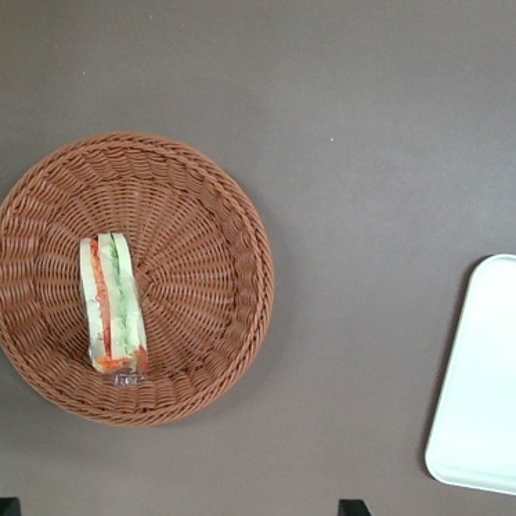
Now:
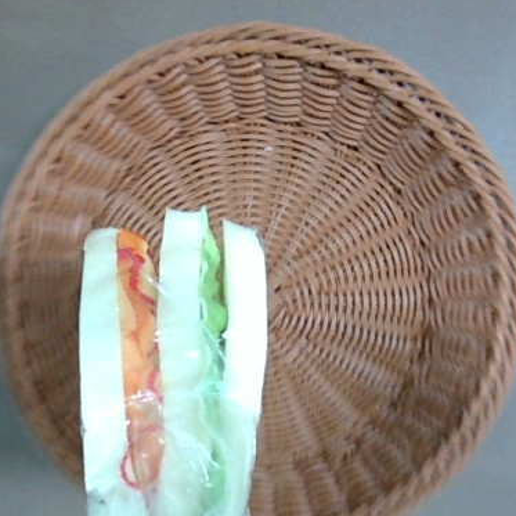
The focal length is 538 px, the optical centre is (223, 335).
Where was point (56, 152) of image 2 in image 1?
[16, 203]
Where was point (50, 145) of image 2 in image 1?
[13, 200]
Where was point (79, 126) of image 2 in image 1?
[28, 189]
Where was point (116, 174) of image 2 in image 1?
[52, 212]
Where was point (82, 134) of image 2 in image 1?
[30, 193]
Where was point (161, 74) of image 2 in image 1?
[70, 159]
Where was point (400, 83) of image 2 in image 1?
[195, 159]
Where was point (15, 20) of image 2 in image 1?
out of view
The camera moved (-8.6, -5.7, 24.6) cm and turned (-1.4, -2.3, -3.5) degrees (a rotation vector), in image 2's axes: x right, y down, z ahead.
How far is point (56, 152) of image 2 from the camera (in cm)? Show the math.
Same point in image 1: (16, 203)
Lens distortion: small
Corrected for the turn = (16, 203) rotated by (1.4, 2.3, 3.5) degrees = (48, 179)
Disparity in y = 179 − 152 = 27 px
Pixels from centre = 179 − 335 = -156 px
Depth = (focal length × move down − pixels from centre × move ahead) / disparity = (538 × (-5.7) − (-156) × 24.6) / 27 = (-3066.6 − (-3837.6)) / 27 = 771 / 27 = 28.6 cm
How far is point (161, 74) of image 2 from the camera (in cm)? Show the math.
Same point in image 1: (70, 159)
Lens distortion: small
Corrected for the turn = (70, 159) rotated by (1.4, 2.3, 3.5) degrees = (103, 138)
Disparity in y = 138 − 74 = 64 px
Pixels from centre = 138 − 335 = -197 px
Depth = (focal length × move down − pixels from centre × move ahead) / disparity = (538 × (-5.7) − (-197) × 24.6) / 64 = (-3066.6 − (-4846.2)) / 64 = 1779.6 / 64 = 27.8 cm
